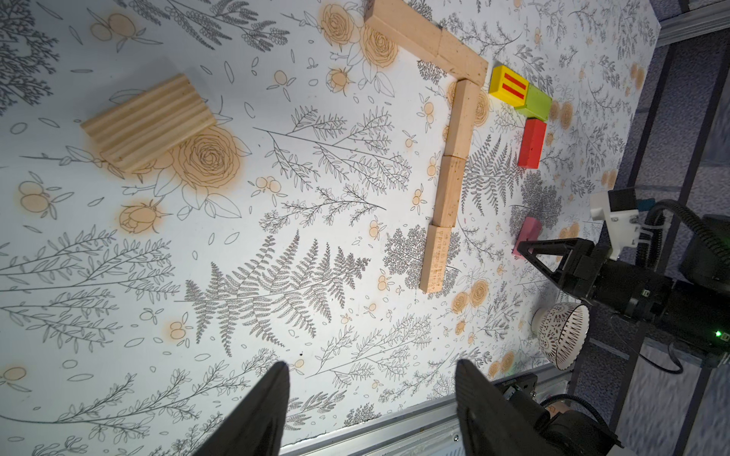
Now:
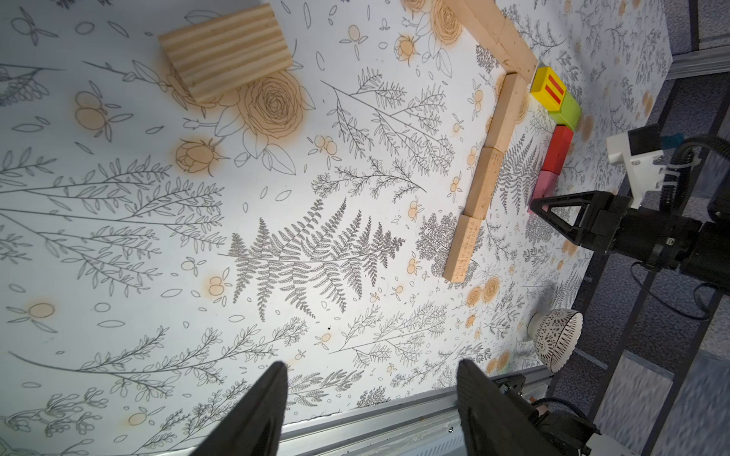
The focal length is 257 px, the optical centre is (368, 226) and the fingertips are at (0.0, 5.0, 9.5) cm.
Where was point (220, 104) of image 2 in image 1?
[155, 168]
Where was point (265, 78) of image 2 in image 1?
[195, 136]
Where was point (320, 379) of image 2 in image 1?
[299, 403]
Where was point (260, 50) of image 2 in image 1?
[180, 116]
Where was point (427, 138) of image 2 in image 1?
[377, 159]
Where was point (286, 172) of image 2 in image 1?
[231, 217]
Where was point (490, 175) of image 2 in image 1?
[453, 183]
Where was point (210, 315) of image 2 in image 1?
[175, 357]
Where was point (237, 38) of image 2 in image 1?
[156, 110]
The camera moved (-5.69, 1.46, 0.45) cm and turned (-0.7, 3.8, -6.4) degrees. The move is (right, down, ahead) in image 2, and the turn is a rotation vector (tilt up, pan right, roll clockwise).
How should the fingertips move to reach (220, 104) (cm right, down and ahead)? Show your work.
Same point in image 1: (155, 168)
Lens distortion: small
With the camera's turn undone = (155, 168) rotated by (0.7, -3.8, 6.4) degrees = (132, 135)
Disparity in x = 132 − 220 = -88 px
Pixels from centre = 132 − 368 = -236 px
Depth = (focal length × move right − pixels from centre × move ahead) / disparity = (257 × (-5.69) − (-236) × 0.45) / (-88) = (-1462.33 − (-106.2)) / (-88) = -1356.13 / (-88) = 15.4 cm
Right of the camera ≈ -9.0 cm
Down from the camera ≈ -6.8 cm
Offset = (right, down, depth) − fingertips = (-9.0, -6.8, 15.4) − (0.0, 5.0, 9.5) = (-9.0, -11.8, 5.9) cm
Between the fingers? no
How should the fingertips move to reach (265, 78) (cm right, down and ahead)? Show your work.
Same point in image 1: (195, 136)
Lens distortion: small
With the camera's turn undone = (195, 136) rotated by (0.7, -3.8, 6.4) degrees = (180, 107)
Disparity in x = 180 − 265 = -85 px
Pixels from centre = 180 − 368 = -188 px
Depth = (focal length × move right − pixels from centre × move ahead) / disparity = (257 × (-5.69) − (-188) × 0.45) / (-85) = (-1462.33 − (-84.6)) / (-85) = -1377.73 / (-85) = 16.2 cm
Right of the camera ≈ -6.6 cm
Down from the camera ≈ -8.8 cm
Offset = (right, down, depth) − fingertips = (-6.6, -8.8, 16.2) − (0.0, 5.0, 9.5) = (-6.6, -13.8, 6.7) cm
Between the fingers? no
